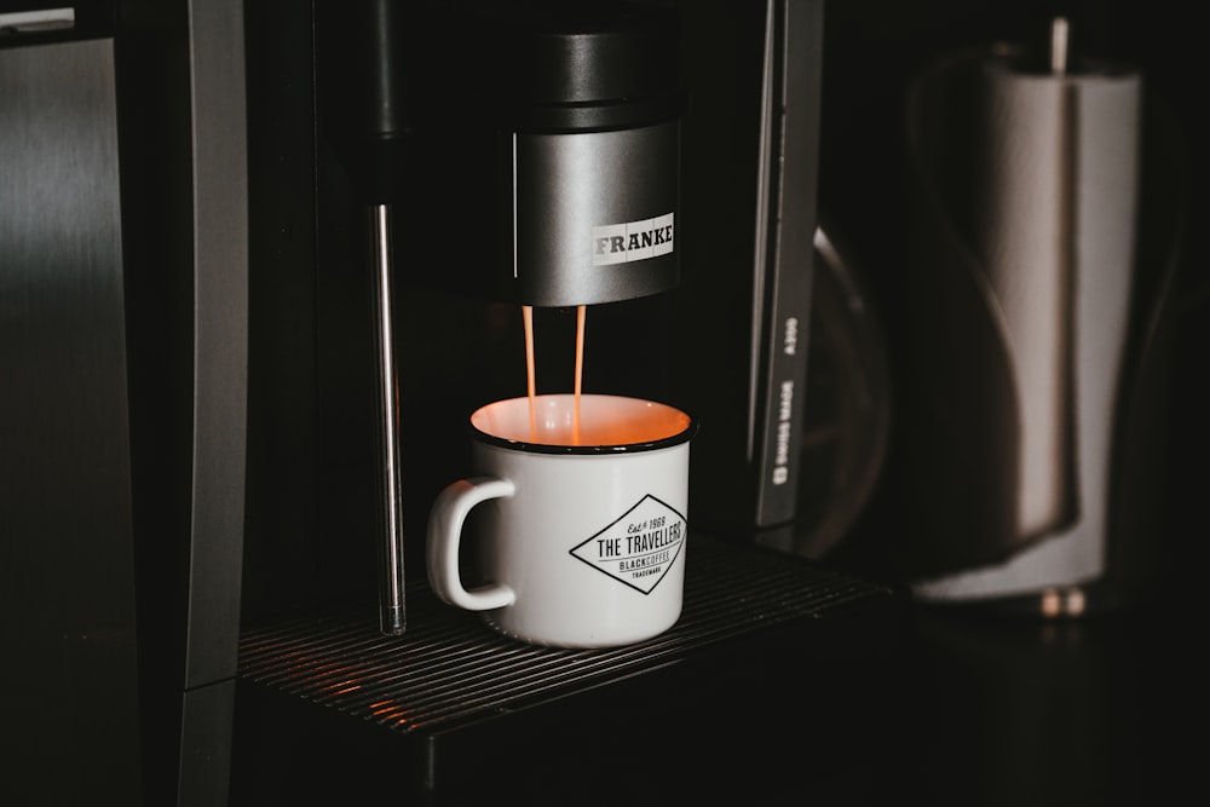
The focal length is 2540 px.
How long is the mug rim, measured along its longest visible side? Roughly is fine. Tell me briefly.
Around 9 centimetres, longest side.
How big is the stainless steel tube along its longest side? Roughly is fine. Tell me briefly.
Looks like 16 centimetres.
The mug handle at (x=453, y=539) and the white ceramic mug at (x=569, y=520): distance? Roughly is fine. Tell me briefly.
About 5 centimetres.
